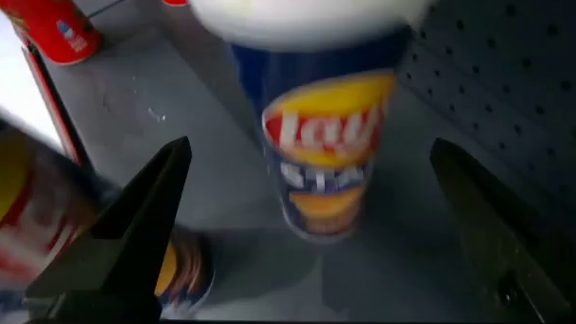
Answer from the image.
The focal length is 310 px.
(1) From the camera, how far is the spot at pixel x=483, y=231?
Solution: 3.5 inches
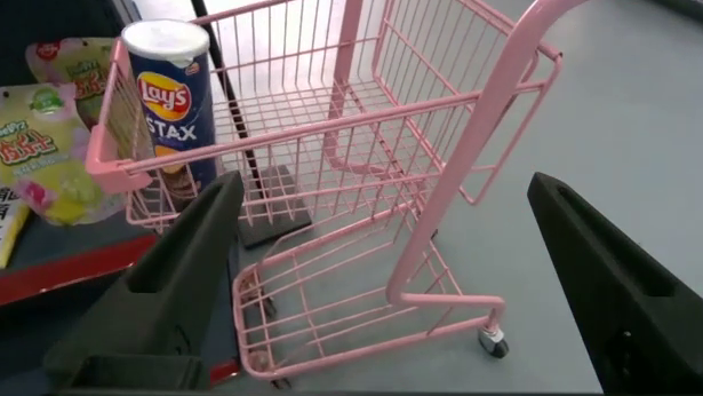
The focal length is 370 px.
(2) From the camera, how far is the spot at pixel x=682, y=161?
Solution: 54.5 inches
